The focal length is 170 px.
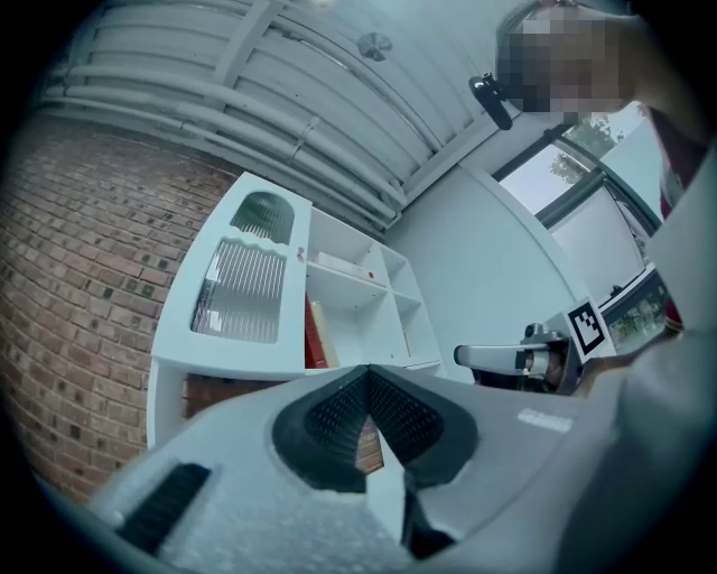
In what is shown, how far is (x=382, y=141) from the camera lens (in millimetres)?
1238

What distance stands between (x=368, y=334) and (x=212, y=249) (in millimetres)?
665

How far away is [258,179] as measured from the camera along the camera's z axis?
1.708ft

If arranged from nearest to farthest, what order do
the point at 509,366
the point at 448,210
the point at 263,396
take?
the point at 263,396 → the point at 509,366 → the point at 448,210

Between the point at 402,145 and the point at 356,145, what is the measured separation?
42.7cm

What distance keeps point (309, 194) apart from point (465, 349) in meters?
1.46

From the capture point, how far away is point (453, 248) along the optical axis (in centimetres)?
117.6

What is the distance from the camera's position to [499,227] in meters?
0.93

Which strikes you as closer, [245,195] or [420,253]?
[245,195]

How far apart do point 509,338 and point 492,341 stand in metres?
0.10

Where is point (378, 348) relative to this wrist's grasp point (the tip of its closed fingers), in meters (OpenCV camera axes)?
(0.064, 0.221, 0.594)

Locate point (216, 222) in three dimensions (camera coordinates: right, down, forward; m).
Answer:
(-0.380, -0.164, 0.349)

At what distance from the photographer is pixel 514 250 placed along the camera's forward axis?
825mm

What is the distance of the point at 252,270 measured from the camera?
0.37 m

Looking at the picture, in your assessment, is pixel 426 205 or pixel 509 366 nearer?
pixel 509 366

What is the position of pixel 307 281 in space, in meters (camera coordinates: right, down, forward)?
(-0.194, -0.011, 0.590)

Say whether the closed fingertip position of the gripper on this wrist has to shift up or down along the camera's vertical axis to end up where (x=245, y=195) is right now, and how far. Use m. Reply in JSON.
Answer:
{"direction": "up", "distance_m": 0.347}

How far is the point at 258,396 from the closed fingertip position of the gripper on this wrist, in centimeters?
7.3

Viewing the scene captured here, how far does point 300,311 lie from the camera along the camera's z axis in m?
0.40

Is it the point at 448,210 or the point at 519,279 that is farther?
the point at 448,210

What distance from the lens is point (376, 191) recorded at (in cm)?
156.4

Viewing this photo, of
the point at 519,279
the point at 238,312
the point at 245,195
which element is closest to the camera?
the point at 238,312

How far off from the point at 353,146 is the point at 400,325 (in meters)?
1.53

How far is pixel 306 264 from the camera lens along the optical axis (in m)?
0.49

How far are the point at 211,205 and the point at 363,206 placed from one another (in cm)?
113.5

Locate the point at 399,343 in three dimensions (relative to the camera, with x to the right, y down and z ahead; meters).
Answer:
(0.149, 0.231, 0.636)

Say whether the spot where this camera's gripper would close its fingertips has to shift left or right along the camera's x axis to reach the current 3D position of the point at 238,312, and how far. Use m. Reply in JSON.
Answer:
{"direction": "left", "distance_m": 0.269}
